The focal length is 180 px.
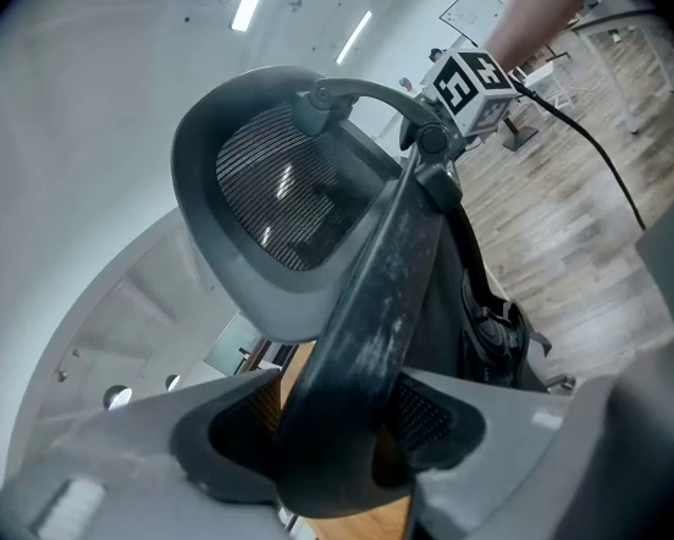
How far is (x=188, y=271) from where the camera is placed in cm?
386.8

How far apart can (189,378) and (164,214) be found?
5783 mm

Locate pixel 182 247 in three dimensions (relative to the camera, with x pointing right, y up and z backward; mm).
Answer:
(-3399, 521, -3293)

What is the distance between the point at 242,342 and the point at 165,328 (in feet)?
7.632

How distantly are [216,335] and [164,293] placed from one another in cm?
221.6

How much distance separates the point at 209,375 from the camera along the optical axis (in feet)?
14.495

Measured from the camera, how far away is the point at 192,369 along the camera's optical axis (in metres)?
4.287

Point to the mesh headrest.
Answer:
[280, 197]

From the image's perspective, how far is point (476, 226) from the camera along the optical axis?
5.183 ft

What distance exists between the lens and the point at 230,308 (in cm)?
533.1

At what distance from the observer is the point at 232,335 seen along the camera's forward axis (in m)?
5.105

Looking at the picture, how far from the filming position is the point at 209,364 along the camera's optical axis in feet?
14.848

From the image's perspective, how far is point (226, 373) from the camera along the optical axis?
452.5 cm

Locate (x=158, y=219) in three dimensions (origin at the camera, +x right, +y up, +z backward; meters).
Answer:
(-1.336, 0.394, -1.011)
